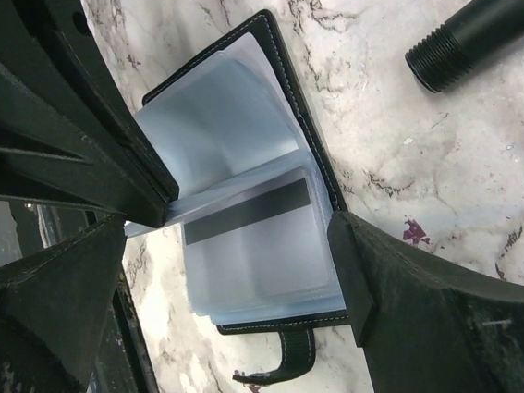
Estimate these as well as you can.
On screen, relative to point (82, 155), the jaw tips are lower.
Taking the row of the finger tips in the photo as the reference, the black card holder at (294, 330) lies below it.
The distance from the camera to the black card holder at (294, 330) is 7 inches.
